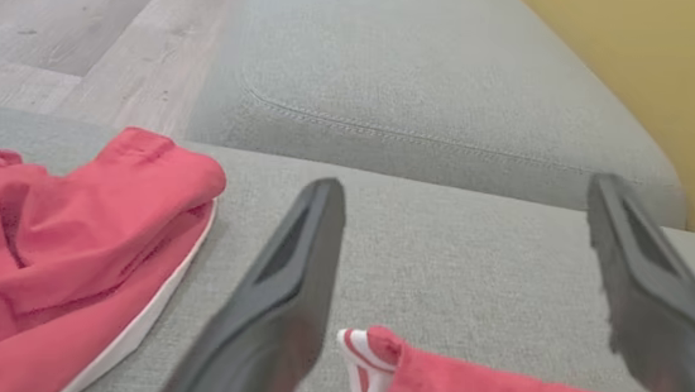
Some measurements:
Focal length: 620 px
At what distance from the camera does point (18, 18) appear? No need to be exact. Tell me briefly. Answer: Looking through the camera, point (18, 18) is about 1370 millimeters away.
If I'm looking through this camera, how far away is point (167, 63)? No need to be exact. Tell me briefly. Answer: The z-distance from the camera to point (167, 63) is 1361 millimeters.
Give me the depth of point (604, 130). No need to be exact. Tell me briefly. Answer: The z-distance from the camera to point (604, 130) is 691 millimeters.
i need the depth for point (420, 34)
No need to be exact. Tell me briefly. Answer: The picture puts point (420, 34) at a depth of 755 millimeters.
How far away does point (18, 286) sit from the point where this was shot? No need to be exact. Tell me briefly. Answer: The picture puts point (18, 286) at a depth of 254 millimeters.
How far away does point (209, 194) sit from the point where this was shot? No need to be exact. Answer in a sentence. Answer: The distance between the camera and point (209, 194) comes out to 335 millimeters.
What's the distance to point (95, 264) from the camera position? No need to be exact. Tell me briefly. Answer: Point (95, 264) appears at a camera distance of 267 millimeters.
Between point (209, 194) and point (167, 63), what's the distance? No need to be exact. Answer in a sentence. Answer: Point (167, 63) lies at a distance from point (209, 194) of about 1106 millimeters.
